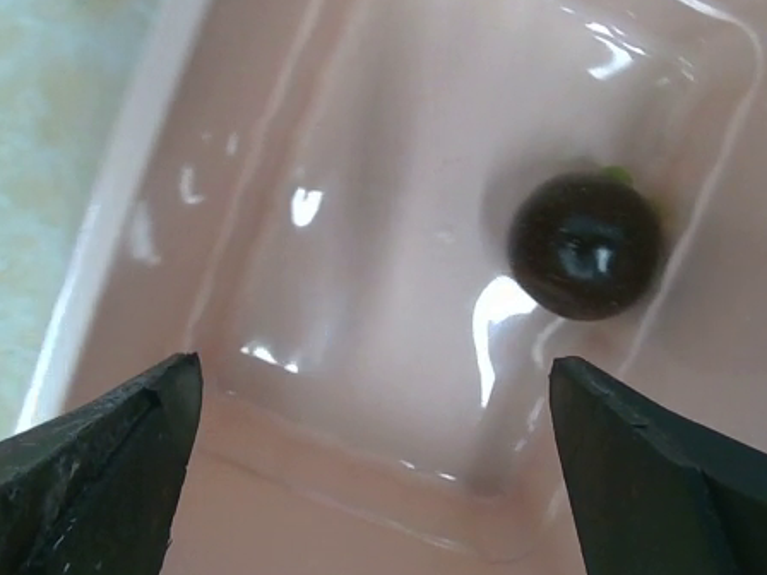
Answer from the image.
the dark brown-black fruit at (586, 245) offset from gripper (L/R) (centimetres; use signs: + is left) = -8.1
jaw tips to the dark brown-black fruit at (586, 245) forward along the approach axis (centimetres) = 9.9
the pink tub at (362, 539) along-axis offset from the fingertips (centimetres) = 1.5
